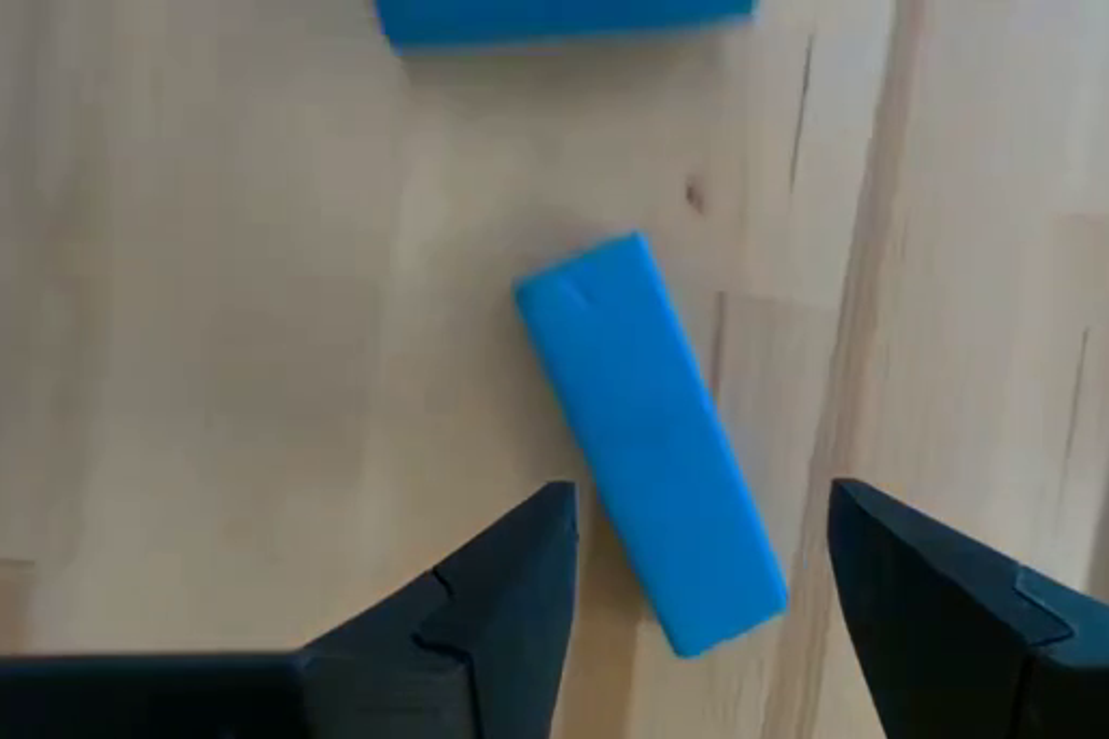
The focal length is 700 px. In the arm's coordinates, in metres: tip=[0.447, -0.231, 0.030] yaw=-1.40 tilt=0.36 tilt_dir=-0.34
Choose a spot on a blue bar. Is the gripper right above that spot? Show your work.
Blue bar: at (649, 440)
Where the gripper would land: (686, 486)
Offset right in the image ~ -0.007 m
Offset up in the image ~ 0.008 m
Image right, in the arm's axes = (cos(yaw), sin(yaw)) = (cos(-1.40), sin(-1.40)) = (0.170, -0.985)
Image up, in the arm's axes = (-sin(yaw), cos(yaw)) = (0.985, 0.170)
Move = offset right * image right + offset up * image up = -0.007 * (0.170, -0.985) + 0.008 * (0.985, 0.170) = (0.007, 0.008) m
New position = tip + move = (0.447, -0.231) + (0.007, 0.008) = (0.454, -0.223) m
Distance to move = sqrt(0.007**2 + 0.008**2) = 0.011 m
Lined up (within 0.02 m)? 0.011 < 0.02, so yes
